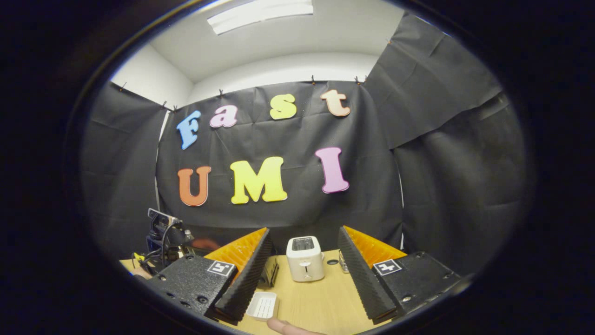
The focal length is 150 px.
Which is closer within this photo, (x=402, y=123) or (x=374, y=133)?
(x=402, y=123)

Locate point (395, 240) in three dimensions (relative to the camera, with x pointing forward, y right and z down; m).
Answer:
(0.782, 0.680, 0.556)

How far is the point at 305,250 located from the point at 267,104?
1.118 meters

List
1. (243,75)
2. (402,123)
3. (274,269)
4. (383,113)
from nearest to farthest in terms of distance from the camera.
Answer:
1. (274,269)
2. (402,123)
3. (383,113)
4. (243,75)

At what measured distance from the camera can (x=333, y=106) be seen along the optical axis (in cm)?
101.9

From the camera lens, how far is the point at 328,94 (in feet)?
3.435

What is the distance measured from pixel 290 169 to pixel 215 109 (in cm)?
89.1

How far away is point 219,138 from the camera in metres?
0.989

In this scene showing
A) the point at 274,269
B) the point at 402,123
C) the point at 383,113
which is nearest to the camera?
the point at 274,269

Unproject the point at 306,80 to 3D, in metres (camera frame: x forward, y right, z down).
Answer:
(1.124, 0.068, -0.930)

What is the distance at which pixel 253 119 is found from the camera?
3.350 feet

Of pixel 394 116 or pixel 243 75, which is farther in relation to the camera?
pixel 243 75

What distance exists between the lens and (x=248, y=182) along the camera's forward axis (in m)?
0.919

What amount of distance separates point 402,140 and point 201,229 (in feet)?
4.745

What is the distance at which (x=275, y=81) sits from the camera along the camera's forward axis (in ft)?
3.934

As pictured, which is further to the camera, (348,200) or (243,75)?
(243,75)

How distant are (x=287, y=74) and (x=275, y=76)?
12.7 cm

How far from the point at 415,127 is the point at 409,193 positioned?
45.9 centimetres

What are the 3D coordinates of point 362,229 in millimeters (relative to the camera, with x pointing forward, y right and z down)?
(833, 406, 426)

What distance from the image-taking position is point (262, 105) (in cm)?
104.6

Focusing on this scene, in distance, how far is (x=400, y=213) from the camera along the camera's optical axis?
82.0 centimetres

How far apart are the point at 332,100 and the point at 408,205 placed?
1.022 meters

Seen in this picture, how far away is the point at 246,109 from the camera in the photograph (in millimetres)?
1041
